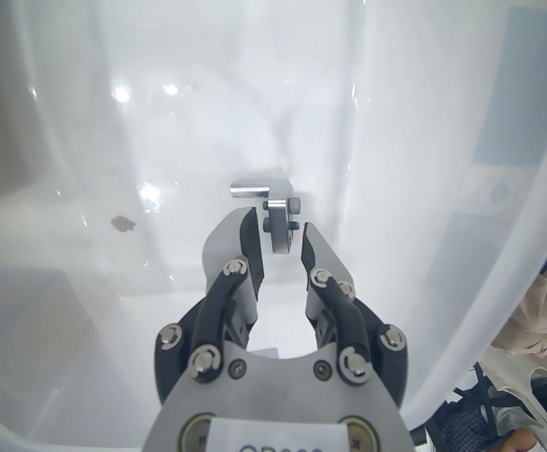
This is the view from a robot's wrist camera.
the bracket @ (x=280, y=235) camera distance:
12 centimeters
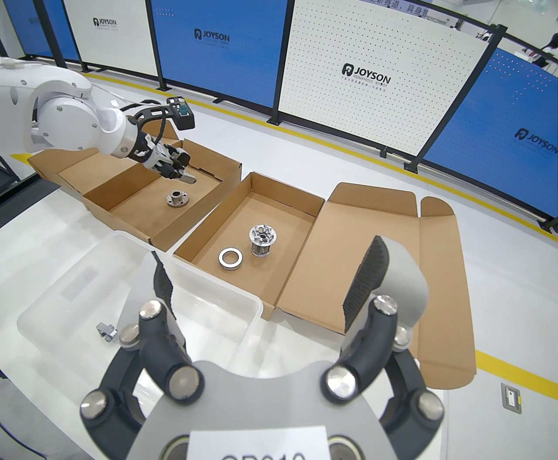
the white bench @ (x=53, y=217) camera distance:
48 centimeters
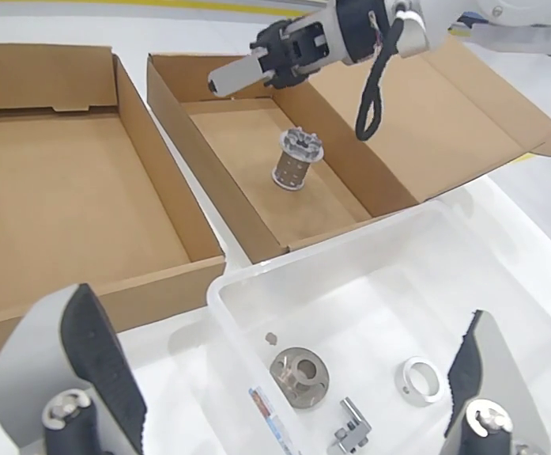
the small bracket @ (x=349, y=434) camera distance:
30 centimeters
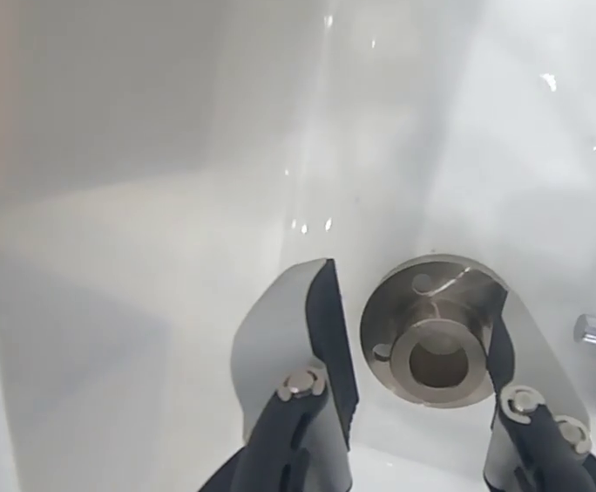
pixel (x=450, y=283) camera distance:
12 centimeters
